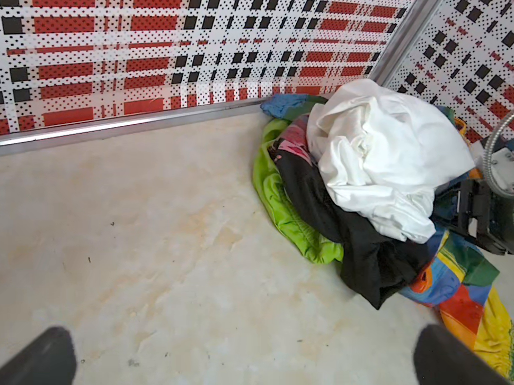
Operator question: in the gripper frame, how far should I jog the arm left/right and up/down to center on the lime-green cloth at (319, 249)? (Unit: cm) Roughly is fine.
Move the gripper 11 cm to the right and 24 cm down.

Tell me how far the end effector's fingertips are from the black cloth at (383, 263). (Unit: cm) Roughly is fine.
The black cloth at (383, 263) is 40 cm away.

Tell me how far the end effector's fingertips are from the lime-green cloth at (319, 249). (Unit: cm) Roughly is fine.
The lime-green cloth at (319, 249) is 39 cm away.

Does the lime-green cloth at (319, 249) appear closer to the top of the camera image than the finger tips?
Yes.

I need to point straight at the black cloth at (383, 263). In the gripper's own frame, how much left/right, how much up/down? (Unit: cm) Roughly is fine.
The alignment correction needed for the black cloth at (383, 263) in the gripper frame is 18 cm to the right and 23 cm down.

